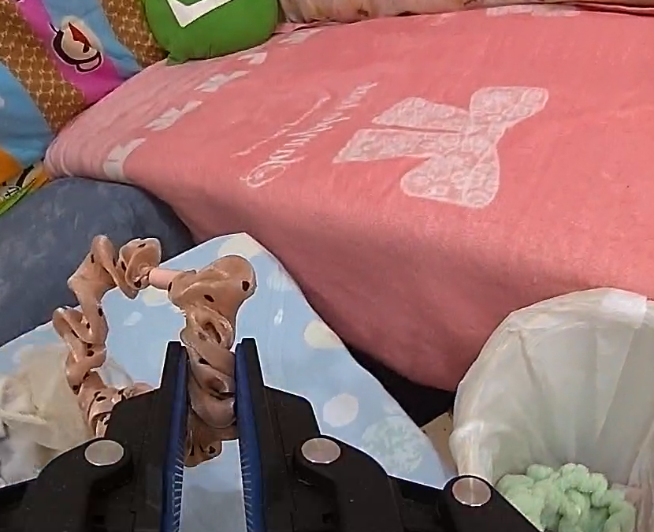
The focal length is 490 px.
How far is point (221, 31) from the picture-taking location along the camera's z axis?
114.6 centimetres

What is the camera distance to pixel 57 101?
3.241 feet

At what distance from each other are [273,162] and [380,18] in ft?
2.092

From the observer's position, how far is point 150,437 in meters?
0.081

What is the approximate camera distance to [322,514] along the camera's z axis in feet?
0.234

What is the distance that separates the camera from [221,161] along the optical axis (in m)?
0.675

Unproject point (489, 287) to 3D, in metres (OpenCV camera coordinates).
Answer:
(0.155, 0.021, 0.444)

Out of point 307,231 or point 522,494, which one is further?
point 307,231

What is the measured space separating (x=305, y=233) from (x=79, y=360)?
44.2 cm

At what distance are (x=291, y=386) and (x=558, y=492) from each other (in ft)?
0.931

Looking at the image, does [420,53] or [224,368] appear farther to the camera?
[420,53]

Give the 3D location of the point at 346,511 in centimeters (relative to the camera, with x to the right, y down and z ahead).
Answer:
(0.5, 3.6, 6.7)

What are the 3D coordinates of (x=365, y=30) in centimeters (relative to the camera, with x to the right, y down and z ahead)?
(10.3, -50.2, 97.5)

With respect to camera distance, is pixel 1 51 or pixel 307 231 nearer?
pixel 307 231

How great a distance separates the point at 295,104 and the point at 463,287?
465 mm

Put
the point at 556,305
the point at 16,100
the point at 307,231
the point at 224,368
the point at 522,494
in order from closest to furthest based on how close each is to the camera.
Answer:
the point at 224,368 < the point at 556,305 < the point at 522,494 < the point at 307,231 < the point at 16,100

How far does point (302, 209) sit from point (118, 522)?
1.659 ft

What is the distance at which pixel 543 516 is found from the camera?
378 mm

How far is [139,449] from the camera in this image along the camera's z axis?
0.078 metres

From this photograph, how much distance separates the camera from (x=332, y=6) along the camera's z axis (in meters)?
1.120

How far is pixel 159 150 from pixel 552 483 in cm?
75.0

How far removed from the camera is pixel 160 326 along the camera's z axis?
0.506 m

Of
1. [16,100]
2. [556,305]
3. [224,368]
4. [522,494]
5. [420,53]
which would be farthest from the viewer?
[16,100]
